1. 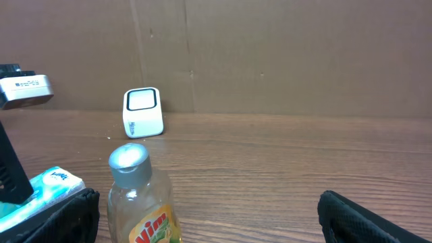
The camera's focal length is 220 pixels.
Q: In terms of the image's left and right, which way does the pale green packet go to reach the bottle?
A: right
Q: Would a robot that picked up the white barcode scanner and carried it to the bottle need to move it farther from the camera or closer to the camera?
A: closer
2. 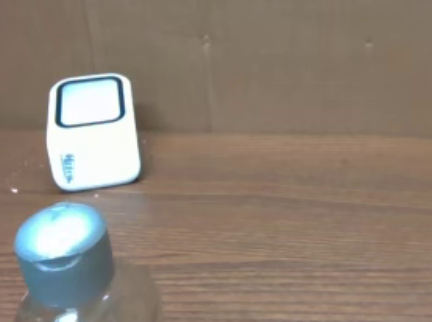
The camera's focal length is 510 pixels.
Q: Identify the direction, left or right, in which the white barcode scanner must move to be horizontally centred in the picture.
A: right
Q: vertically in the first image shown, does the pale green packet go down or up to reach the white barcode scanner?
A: up
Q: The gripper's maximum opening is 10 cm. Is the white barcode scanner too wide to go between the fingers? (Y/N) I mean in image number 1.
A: N
